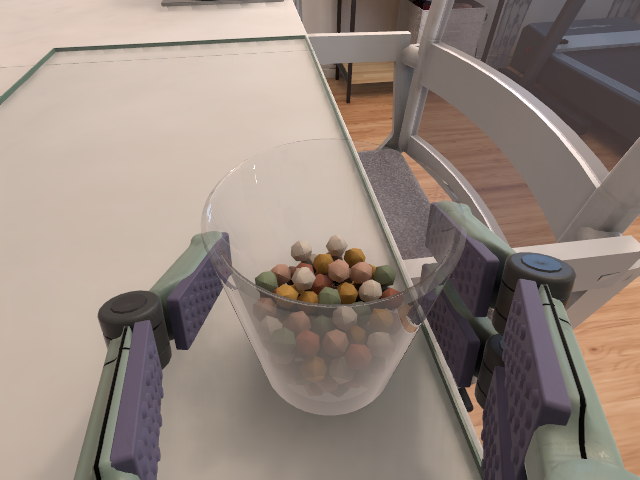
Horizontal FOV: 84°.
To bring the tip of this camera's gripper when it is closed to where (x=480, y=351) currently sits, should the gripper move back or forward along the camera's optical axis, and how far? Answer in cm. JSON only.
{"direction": "back", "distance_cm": 2.3}

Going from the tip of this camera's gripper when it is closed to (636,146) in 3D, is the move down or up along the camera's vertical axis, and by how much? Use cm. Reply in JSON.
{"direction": "up", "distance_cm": 8.3}

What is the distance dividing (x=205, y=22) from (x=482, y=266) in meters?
0.542

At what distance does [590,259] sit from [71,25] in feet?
2.146

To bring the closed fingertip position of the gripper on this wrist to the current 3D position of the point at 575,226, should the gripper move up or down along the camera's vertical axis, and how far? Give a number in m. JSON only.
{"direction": "up", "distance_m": 0.024}

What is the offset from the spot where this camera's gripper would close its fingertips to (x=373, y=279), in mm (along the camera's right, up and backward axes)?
(18, -4, -7)

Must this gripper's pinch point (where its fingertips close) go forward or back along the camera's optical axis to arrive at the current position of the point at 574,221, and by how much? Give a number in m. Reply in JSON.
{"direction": "forward", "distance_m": 0.197}

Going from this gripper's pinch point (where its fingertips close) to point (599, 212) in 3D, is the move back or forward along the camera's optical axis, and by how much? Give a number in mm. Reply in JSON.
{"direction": "forward", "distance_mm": 171}

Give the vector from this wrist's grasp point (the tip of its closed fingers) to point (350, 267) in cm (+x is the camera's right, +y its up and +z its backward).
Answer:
(1.0, 0.0, -1.2)

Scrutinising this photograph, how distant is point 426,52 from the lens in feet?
1.929

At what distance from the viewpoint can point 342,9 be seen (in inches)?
77.40

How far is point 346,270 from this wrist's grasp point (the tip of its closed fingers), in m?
0.008

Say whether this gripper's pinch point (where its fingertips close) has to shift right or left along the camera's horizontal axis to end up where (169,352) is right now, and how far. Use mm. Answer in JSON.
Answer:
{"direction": "left", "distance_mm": 45}

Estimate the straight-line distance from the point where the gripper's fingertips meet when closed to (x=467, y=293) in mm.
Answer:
49

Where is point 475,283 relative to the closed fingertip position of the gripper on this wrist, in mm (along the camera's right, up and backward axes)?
(40, -1, 34)

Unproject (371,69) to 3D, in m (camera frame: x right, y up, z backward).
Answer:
(0.289, 0.956, -1.984)

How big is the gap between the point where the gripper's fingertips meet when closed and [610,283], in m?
0.280

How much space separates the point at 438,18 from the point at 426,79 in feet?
0.293

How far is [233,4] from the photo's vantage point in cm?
55.8

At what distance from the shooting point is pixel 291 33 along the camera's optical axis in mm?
455
